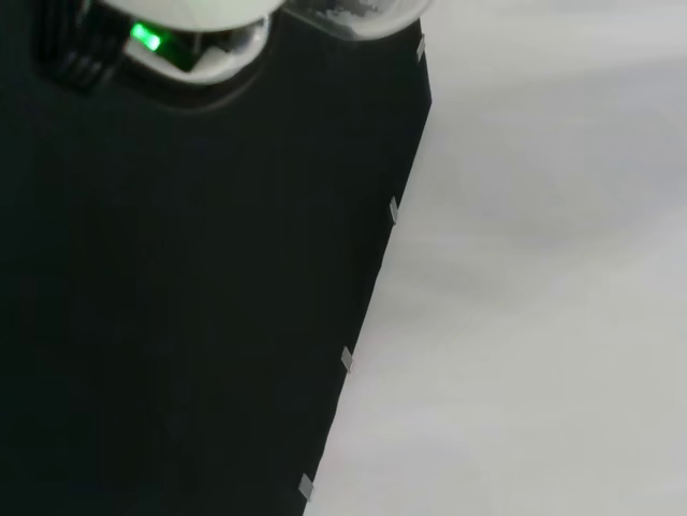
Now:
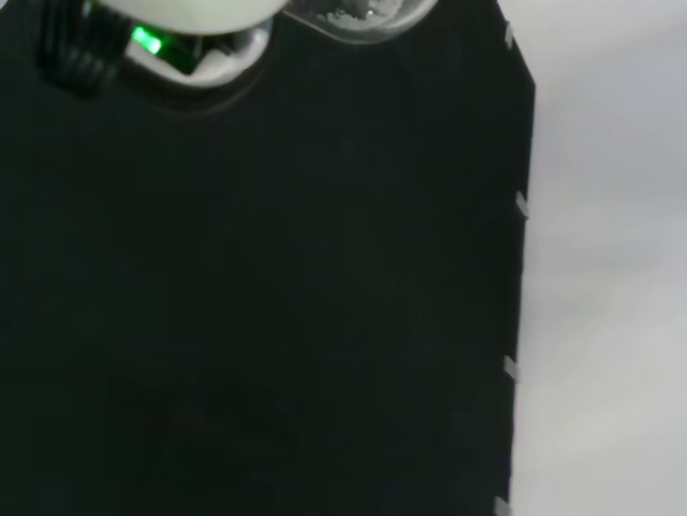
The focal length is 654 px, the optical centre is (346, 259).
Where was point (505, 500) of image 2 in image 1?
[310, 478]
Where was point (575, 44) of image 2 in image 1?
[476, 77]
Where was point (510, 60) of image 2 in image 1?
[418, 75]
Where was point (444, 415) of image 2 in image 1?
[278, 391]
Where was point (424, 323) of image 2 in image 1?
[283, 300]
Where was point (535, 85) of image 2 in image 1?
[431, 102]
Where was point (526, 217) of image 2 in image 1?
[394, 222]
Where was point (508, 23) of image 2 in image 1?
[422, 36]
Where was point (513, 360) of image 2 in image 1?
[350, 352]
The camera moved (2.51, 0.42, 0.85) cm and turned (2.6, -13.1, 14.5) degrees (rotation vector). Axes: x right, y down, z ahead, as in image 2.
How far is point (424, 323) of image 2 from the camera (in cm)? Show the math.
Match in image 1: (283, 300)
Lens distortion: small
With the camera's turn undone = (283, 300) rotated by (-2.6, 13.1, -14.5) degrees = (448, 326)
Parallax in x = 448 - 424 = 24 px
Pixels from centre = 448 - 346 = 102 px
Depth = (focal length * move right - pixels from centre * move ahead) / parallax = (654 * 2.51 - 102 * 0.85) / 24 = (1641.54 - 86.7) / 24 = 1554.84 / 24 = 64.8 cm
